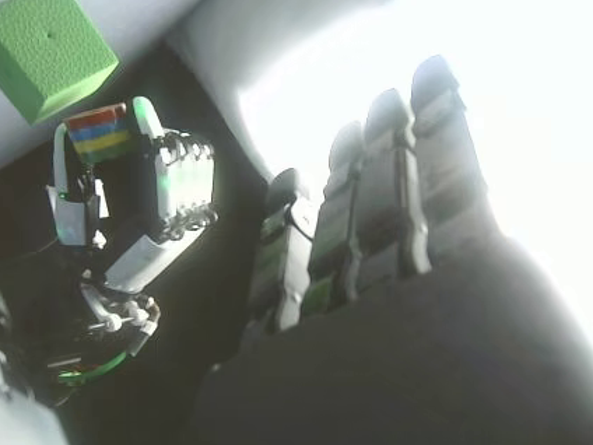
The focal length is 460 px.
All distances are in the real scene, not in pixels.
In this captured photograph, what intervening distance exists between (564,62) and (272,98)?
39.9 centimetres

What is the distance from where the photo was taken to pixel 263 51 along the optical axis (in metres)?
0.695

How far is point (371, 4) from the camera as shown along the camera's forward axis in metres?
0.610

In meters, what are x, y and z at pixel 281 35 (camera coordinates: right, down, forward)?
(-0.020, -0.265, 0.674)

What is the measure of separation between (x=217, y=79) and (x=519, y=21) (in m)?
0.435

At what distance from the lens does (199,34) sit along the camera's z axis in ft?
2.363

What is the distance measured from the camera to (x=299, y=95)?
27.86 inches

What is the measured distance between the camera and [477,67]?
59.3 centimetres

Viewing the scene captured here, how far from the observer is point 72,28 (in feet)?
1.078

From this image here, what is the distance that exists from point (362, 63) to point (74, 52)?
42.1cm

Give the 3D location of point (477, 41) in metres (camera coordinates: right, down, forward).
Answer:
(0.226, -0.225, 0.580)

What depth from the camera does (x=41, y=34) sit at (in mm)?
314

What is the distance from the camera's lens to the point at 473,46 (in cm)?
58.5

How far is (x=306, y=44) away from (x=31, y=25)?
41.9 cm

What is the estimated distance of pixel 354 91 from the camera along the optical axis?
2.215 ft

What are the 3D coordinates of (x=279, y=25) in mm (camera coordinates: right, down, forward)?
(-24, -275, 667)
